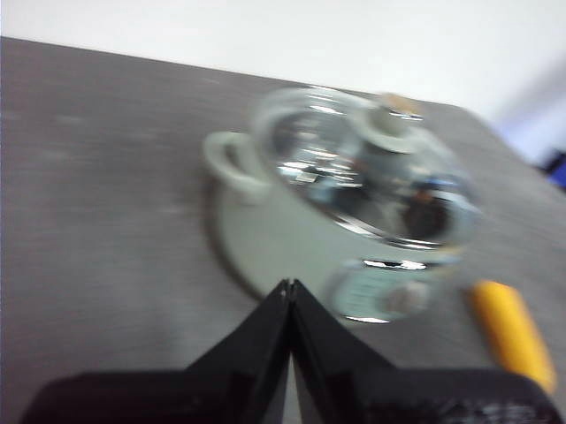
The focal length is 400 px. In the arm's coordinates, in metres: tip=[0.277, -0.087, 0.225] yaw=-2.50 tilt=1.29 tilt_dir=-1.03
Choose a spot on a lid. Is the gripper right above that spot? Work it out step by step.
Lid: pixel (360, 158)
Going straight down, the gripper lands: below the image
Error right in the image ≈ 0.091 m
Error up in the image ≈ 0.244 m
Image right, in the arm's axes = (cos(yaw), sin(yaw)) = (cos(-2.50), sin(-2.50)) = (-0.801, -0.598)
Image up, in the arm's axes = (-sin(yaw), cos(yaw)) = (0.598, -0.801)
Move = error right × image right + error up × image up = 0.091 × (-0.801, -0.598) + 0.244 × (0.598, -0.801) = (0.073, -0.250) m
New position = tip + move = (0.277, -0.087) + (0.073, -0.250) = (0.350, -0.337) m
Distance to move = √(0.073² + (-0.250)²) = 0.260 m
Lined up (within 0.02 m)? 0.260 ≥ 0.02, so no
